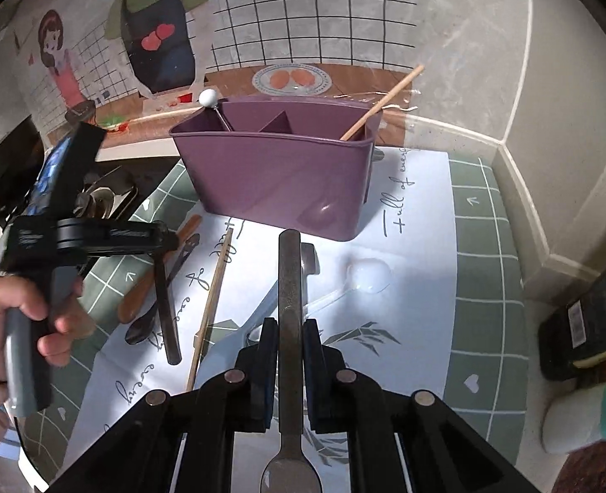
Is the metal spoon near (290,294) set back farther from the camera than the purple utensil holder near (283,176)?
No

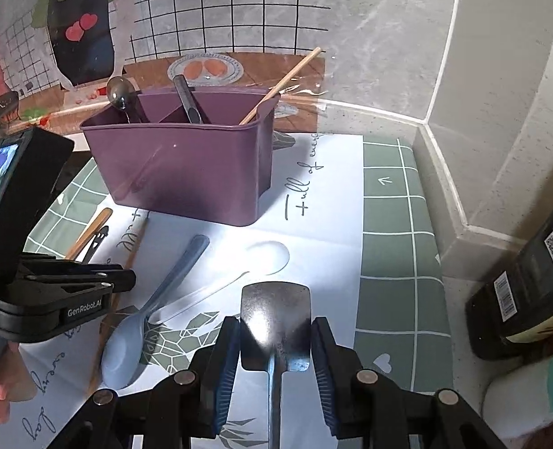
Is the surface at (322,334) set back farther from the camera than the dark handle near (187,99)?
No

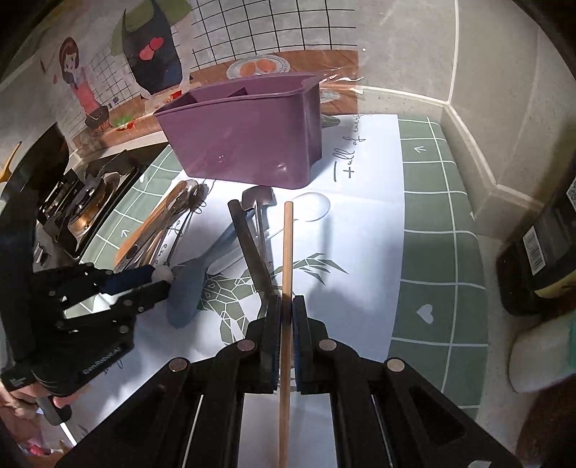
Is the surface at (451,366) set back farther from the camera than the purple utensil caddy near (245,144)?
No

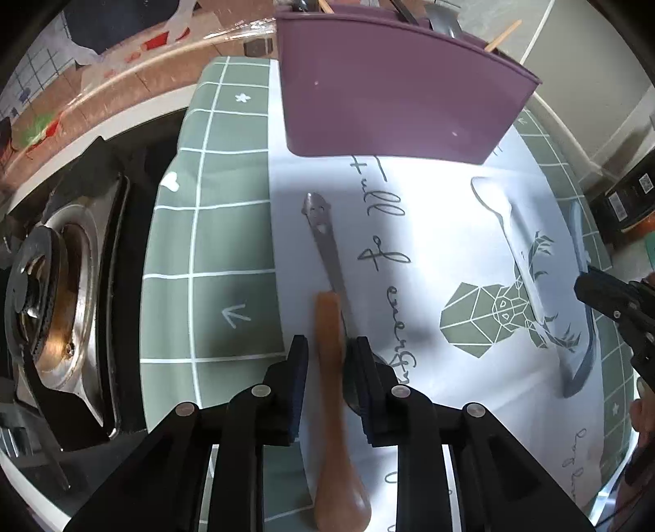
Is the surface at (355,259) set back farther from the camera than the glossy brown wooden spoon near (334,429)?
Yes

